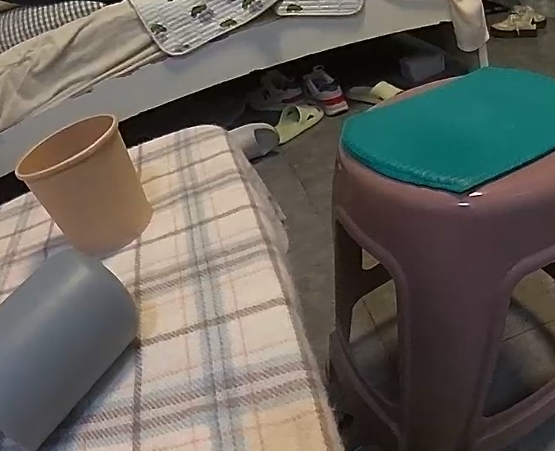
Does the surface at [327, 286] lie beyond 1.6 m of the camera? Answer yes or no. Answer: No.
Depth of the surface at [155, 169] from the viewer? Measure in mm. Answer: 454 mm.
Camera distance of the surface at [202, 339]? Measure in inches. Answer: 10.3 in.
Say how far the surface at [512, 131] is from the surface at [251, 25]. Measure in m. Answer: 1.046 m.
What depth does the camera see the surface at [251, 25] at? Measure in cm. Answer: 132.7 cm.
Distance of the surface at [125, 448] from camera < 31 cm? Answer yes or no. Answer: Yes.
